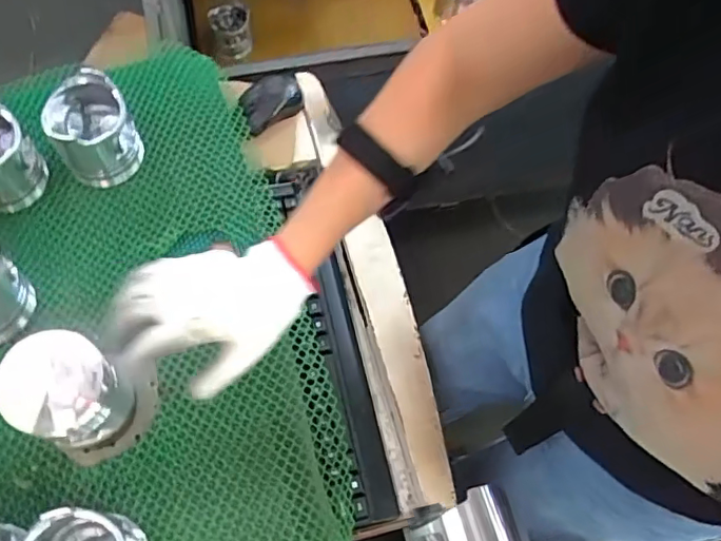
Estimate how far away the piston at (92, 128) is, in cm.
67.3
